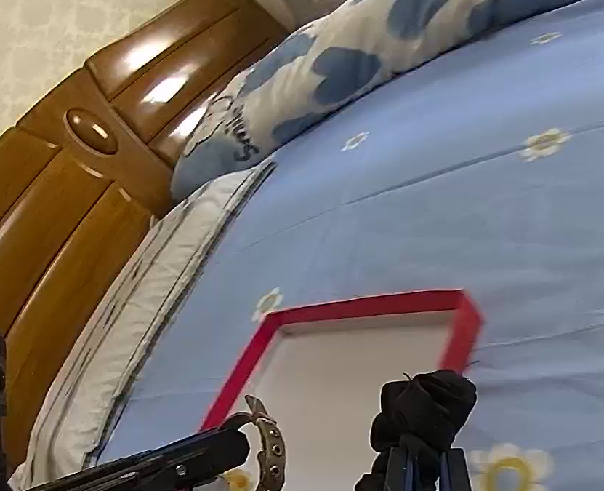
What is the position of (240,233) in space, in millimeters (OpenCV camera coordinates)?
(-102, -23, 739)

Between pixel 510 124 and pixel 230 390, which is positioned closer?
pixel 230 390

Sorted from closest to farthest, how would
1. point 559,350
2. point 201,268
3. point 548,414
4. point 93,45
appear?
point 548,414 < point 559,350 < point 201,268 < point 93,45

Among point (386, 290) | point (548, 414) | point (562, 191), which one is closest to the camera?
point (548, 414)

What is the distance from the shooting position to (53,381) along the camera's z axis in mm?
853

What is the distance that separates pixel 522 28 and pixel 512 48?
0.280ft

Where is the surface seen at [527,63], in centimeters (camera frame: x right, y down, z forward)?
(27.5, -25.9, 51.1)

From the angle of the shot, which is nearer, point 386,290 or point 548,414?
point 548,414

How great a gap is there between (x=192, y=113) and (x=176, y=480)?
130.8cm

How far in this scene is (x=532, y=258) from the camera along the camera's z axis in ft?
0.877

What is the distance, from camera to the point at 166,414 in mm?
481

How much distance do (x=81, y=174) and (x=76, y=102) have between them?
232 mm

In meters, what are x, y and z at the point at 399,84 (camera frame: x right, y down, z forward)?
(0.160, -0.300, 0.776)

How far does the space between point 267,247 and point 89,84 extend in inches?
37.57

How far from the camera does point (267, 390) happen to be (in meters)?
0.370

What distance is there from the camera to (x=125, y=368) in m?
0.639

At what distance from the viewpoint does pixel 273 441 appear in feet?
0.592

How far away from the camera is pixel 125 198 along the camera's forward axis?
1.137 m

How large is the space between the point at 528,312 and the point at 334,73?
2.340ft

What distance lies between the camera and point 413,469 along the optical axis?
0.327 feet

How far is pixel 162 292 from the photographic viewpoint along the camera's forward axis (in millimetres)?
723

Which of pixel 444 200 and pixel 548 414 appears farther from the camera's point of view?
pixel 444 200

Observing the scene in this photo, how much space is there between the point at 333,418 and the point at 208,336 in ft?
0.944
